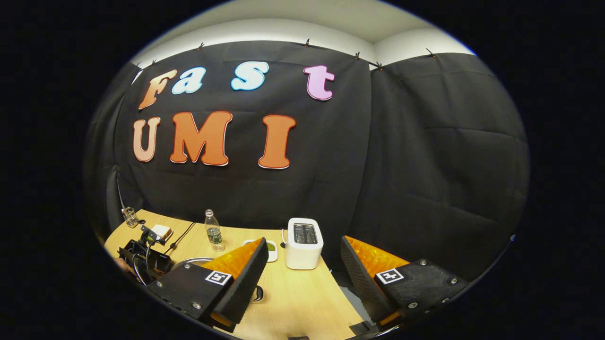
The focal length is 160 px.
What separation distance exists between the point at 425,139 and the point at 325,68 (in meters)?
0.618

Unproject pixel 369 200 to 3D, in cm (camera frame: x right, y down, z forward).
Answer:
(37.1, 9.4, 76.5)

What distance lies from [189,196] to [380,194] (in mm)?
1005

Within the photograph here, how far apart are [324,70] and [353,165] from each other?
23.69 inches

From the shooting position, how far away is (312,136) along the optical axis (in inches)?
27.92

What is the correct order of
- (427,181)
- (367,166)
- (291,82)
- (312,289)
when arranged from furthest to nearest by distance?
(367,166), (291,82), (427,181), (312,289)

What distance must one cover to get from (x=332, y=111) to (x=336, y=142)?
0.596 ft

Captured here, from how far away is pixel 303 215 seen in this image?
0.850 metres

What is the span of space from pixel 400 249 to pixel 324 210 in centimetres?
47.5

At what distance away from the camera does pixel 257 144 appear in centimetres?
67.7

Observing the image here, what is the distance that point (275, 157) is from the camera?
71.4 cm

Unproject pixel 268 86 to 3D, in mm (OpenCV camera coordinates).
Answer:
(-144, -522, 586)

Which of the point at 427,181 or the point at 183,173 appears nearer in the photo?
the point at 427,181

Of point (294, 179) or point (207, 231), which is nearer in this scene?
point (207, 231)

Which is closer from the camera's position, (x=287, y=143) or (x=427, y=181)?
(x=427, y=181)

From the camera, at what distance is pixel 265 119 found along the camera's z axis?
0.642 metres

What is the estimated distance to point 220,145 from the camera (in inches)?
25.28

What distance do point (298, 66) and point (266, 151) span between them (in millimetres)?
527

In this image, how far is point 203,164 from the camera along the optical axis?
2.156 feet

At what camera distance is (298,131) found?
0.690 m

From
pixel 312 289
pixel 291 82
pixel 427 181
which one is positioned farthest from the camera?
pixel 291 82

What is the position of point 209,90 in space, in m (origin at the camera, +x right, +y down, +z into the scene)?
(-0.443, -0.522, 0.532)
